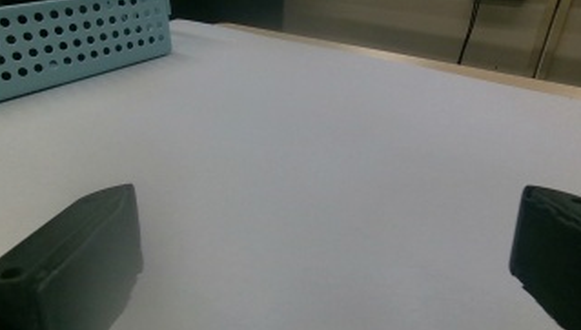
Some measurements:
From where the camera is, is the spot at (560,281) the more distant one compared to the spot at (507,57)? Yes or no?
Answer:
no
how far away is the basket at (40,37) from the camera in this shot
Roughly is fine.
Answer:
around 38 centimeters
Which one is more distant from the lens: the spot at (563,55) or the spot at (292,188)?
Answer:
the spot at (563,55)
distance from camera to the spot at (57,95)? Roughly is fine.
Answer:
around 39 centimeters
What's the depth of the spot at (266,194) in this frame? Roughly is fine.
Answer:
around 25 centimeters
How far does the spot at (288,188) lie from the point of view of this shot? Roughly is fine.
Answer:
around 26 centimeters
